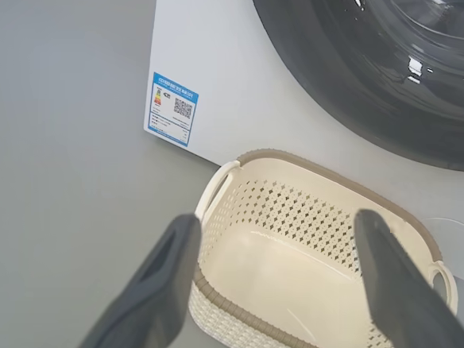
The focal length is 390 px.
Comparing the blue label sticker at (172, 109) and the basket at (288, 346), the smaller distance from the camera belongs to the basket.
The width across the blue label sticker at (172, 109) works out to 0.065 meters.
